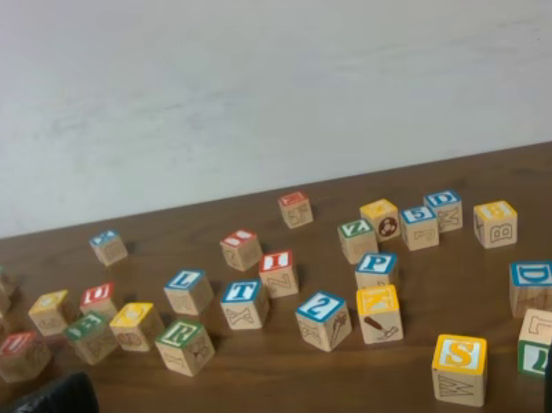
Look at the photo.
If you sort the red-faced cube located at [278, 274] and the block located at [461, 351] by negative x ascending, which is at index 0, the block located at [461, 351] or the red-faced cube located at [278, 274]? -> The block
The arm must reach the red-faced cube located at [278, 274], starting from the block located at [461, 351]; which direction across the image is that, right or left? -> Left
If a cord tied at the lens exactly reached the red-faced cube located at [278, 274], would it be too short for the block located at [461, 351]? -> No
